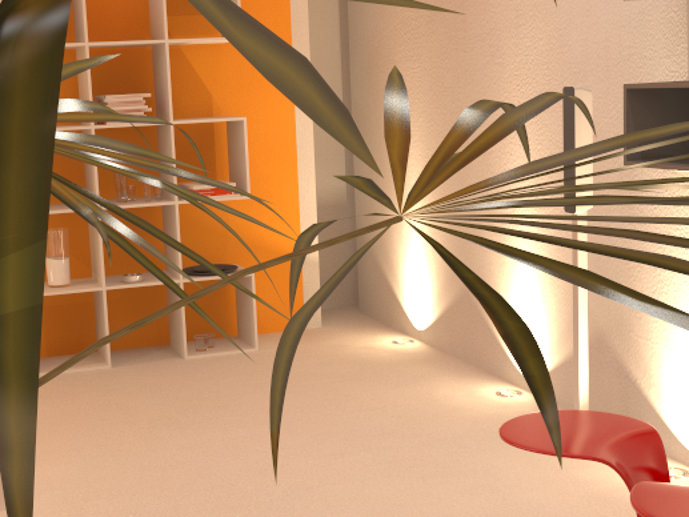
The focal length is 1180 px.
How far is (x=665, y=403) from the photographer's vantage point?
426cm

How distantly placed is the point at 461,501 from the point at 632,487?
103cm

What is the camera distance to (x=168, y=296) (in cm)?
627

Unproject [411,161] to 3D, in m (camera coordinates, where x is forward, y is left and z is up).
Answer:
(6.16, -0.34, 0.50)

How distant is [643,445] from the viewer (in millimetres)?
3066

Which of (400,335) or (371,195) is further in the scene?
(400,335)

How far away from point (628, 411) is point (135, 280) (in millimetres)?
2594

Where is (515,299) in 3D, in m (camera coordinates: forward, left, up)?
(5.23, -0.74, -0.18)

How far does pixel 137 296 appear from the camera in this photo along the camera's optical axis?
20.6 ft

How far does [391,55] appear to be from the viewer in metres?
6.28

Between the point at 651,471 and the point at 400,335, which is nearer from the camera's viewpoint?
the point at 651,471

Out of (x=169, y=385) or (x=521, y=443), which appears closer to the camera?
(x=521, y=443)

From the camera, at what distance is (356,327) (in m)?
6.66

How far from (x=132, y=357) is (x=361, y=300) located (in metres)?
1.54

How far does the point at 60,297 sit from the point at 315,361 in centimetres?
141

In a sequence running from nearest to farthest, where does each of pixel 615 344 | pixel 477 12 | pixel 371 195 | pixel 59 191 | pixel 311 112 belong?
pixel 311 112
pixel 371 195
pixel 59 191
pixel 615 344
pixel 477 12

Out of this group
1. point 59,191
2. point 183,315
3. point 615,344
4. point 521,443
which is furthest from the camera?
point 183,315

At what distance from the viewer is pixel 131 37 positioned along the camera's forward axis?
6.11 m

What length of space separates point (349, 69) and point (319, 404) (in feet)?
8.70

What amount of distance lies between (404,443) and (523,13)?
6.04 feet

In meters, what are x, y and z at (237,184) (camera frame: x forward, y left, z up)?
(6.18, 0.56, 0.39)

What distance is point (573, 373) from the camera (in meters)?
4.38

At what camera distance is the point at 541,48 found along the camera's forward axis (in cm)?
483
